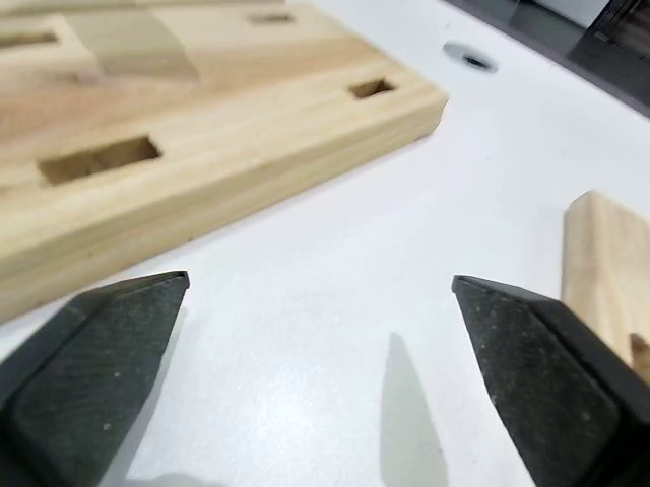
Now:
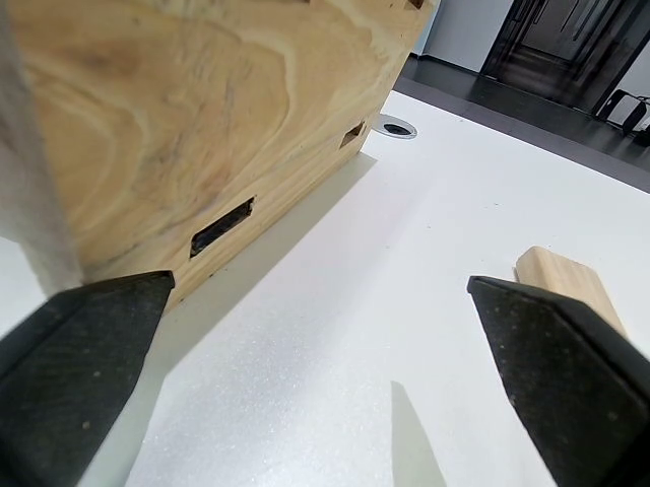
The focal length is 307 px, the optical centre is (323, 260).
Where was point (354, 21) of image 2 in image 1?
out of view
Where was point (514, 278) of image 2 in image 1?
[561, 225]
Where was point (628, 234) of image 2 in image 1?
out of view
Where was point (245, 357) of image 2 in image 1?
[294, 230]
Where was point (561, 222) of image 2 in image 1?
[630, 185]
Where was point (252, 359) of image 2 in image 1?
[299, 233]
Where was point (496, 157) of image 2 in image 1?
[579, 110]
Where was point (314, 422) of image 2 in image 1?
[343, 287]
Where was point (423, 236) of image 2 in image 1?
[477, 169]
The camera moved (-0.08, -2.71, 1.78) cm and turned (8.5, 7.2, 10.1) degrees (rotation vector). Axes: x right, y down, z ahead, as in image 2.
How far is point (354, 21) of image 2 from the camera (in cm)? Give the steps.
In image 1: out of view, so can't triangulate
Depth ≈ 11.9 cm
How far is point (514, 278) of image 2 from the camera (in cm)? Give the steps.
In image 1: (561, 225)
Lens distortion: small
With the camera's turn undone = (561, 225) rotated by (-8.5, -7.2, -10.1) degrees = (497, 237)
Parallax in y = 237 - 278 = -41 px
Pixels from centre = 237 - 260 = -23 px
Depth = (focal length · move down - pixels from centre · move ahead) / parallax = (307 · (-2.71) - (-23) · 1.78) / (-41) = (-831.97 - (-40.94)) / (-41) = -791.03 / (-41) = 19.3 cm
